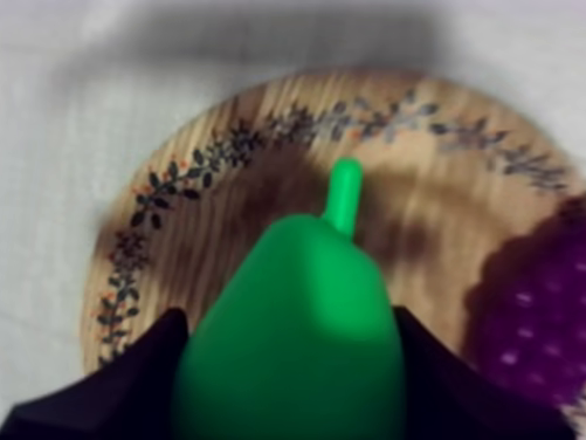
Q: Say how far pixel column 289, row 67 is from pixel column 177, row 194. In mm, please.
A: 82 millimetres
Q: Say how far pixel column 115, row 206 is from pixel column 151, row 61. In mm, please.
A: 76 millimetres
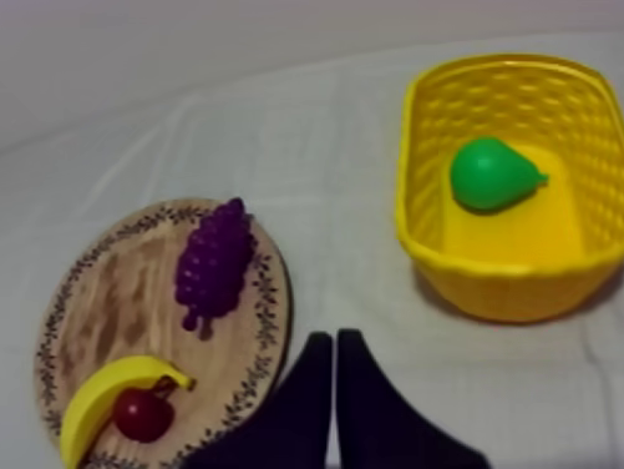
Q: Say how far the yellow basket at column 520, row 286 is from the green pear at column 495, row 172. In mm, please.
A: 141 millimetres
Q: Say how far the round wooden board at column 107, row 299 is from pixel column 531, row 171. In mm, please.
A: 449 millimetres
